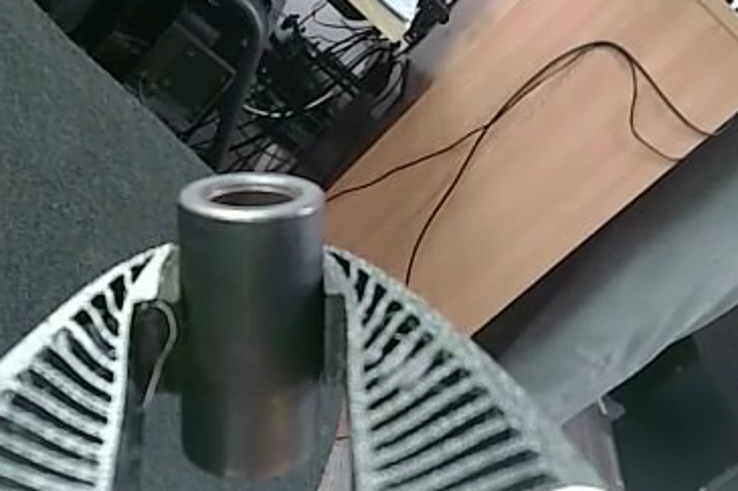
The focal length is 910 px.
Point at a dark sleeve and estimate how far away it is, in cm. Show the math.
Position in the image: (249, 340)
Edge pixels: (178, 324), (324, 324)
Size in pixels = 324 - 178 = 146 px
Real size ≈ 2.0 cm
Distance from the camera = focal length · real size / size in pixels = 910 · 2.0 / 146 = 12.5 cm
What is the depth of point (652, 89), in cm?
141.1
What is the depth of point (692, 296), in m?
1.466
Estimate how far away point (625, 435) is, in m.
2.458
